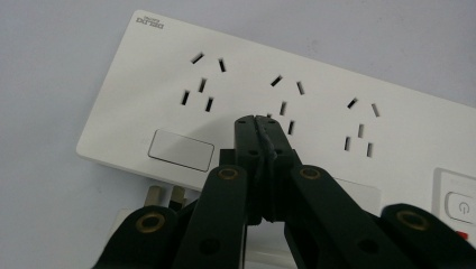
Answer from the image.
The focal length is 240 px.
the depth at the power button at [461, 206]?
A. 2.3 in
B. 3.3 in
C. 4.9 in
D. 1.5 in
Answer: C
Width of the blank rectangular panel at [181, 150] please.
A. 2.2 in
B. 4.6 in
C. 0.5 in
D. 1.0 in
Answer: C
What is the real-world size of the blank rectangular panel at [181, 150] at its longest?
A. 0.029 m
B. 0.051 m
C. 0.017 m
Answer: A
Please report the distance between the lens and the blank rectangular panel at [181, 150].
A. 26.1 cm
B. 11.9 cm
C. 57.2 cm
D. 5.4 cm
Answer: B
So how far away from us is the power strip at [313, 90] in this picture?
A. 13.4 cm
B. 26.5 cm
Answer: A
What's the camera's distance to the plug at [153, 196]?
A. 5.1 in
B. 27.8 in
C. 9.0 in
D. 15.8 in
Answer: A
